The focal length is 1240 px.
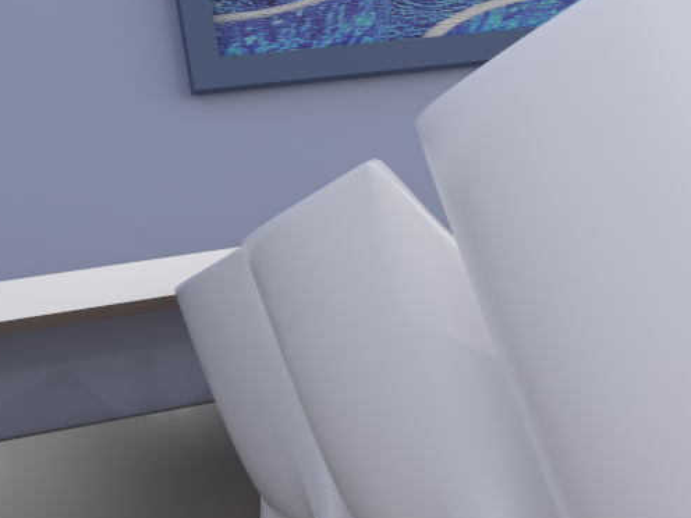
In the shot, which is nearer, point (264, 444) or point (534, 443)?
point (534, 443)

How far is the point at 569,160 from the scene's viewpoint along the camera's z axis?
1.63 ft

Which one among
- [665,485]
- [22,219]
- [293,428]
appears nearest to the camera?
[665,485]

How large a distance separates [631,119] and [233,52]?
208 cm

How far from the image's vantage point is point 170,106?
8.25ft

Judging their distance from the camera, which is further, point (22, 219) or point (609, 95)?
point (22, 219)

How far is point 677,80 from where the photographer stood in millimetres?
438

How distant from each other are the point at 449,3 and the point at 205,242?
2.36 ft

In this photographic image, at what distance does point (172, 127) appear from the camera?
2.51 meters

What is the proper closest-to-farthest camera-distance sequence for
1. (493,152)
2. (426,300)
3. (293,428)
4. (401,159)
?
(493,152) < (426,300) < (293,428) < (401,159)

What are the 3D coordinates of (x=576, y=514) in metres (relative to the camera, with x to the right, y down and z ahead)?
(0.12, 0.13, 0.62)

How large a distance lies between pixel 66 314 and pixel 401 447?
3.86 ft

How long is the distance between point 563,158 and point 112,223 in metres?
2.04

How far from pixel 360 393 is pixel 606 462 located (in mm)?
470

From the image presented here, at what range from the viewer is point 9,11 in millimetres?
2458

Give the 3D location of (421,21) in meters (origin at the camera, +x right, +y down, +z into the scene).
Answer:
(0.16, -0.50, 2.59)

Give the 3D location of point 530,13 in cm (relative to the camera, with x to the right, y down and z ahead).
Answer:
(40, -53, 265)

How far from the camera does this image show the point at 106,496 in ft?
7.64

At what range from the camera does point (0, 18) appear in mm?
2452

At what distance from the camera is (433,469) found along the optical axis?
96 cm

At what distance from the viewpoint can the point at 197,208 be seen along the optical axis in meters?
2.51

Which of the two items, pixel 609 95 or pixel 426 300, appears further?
pixel 426 300

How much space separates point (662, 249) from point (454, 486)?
1.68ft
